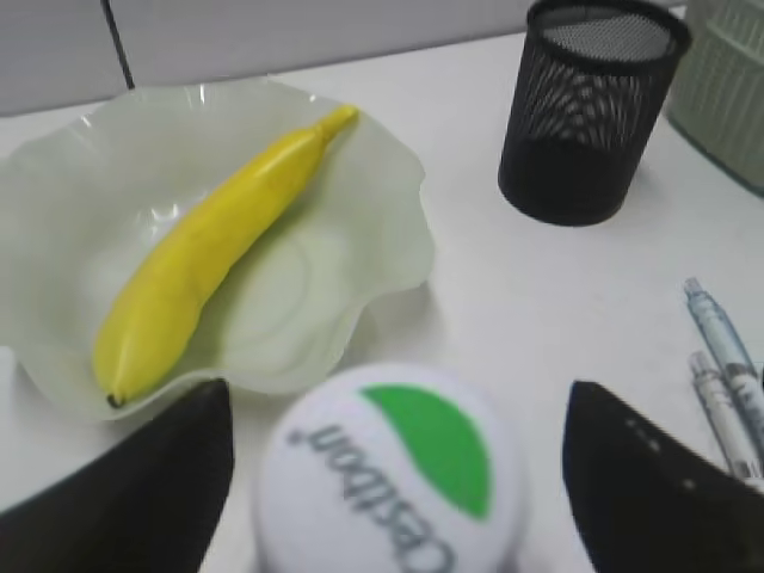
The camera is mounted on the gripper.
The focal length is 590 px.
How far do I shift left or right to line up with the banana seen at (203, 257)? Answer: That's 0.085 meters to the left.
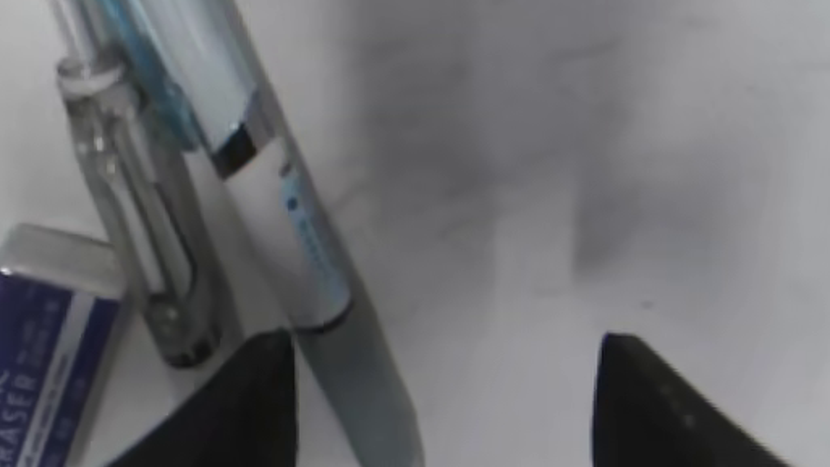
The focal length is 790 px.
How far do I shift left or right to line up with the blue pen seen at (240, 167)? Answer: That's 0.033 meters to the left.
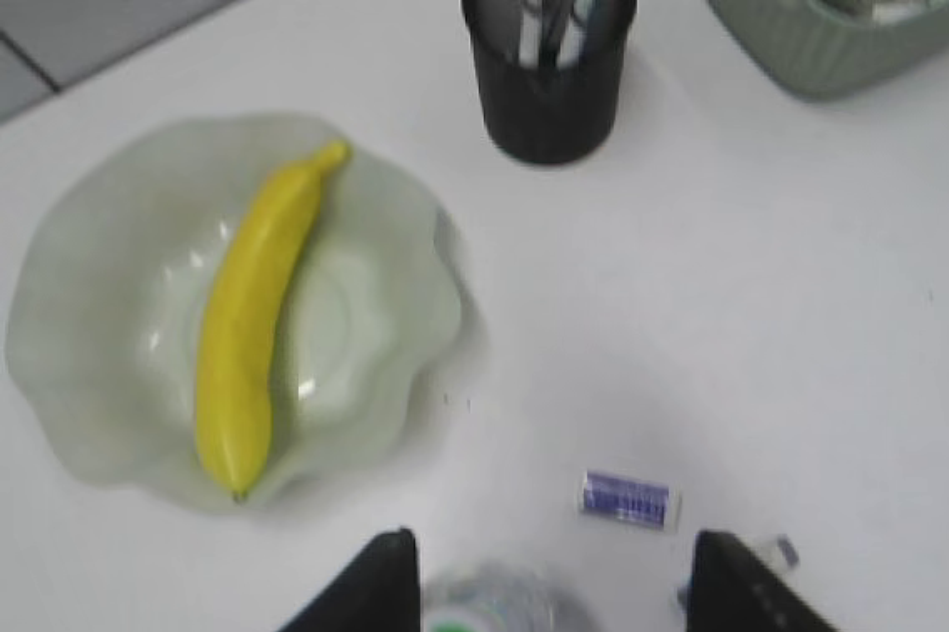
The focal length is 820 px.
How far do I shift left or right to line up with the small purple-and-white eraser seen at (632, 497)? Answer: That's 0.047 meters to the right.
